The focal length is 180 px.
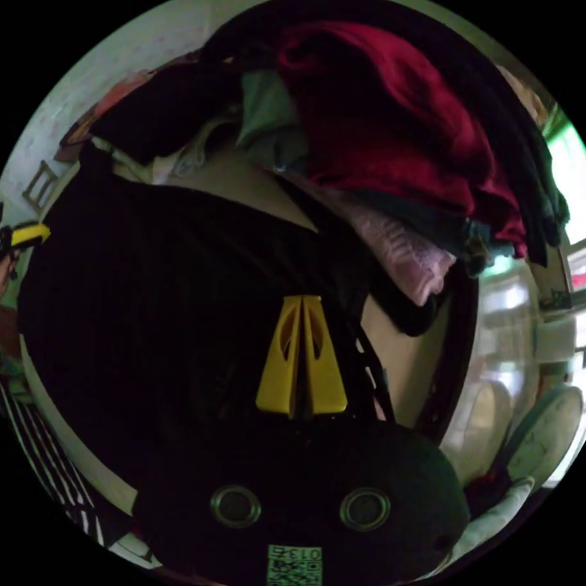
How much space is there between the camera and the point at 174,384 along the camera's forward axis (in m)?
0.200

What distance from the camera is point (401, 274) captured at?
21.0cm

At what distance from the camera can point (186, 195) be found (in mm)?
257

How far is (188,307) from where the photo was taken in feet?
0.737

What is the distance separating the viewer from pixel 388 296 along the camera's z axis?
257 mm

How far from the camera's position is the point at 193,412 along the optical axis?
194 mm

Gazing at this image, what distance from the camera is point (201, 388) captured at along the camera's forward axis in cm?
20.3

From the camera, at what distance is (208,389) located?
204 mm

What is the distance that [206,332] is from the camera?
21.9 cm
